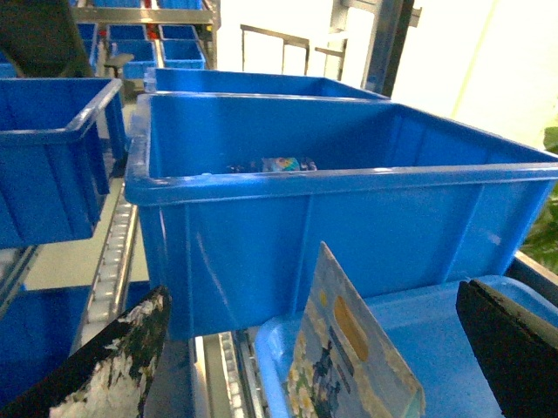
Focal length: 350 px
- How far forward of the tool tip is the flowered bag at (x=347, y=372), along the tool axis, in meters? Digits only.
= 0.063
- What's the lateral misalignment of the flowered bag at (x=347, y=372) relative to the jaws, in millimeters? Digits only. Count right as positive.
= 29
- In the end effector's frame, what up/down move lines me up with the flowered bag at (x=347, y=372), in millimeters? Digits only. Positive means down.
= 123
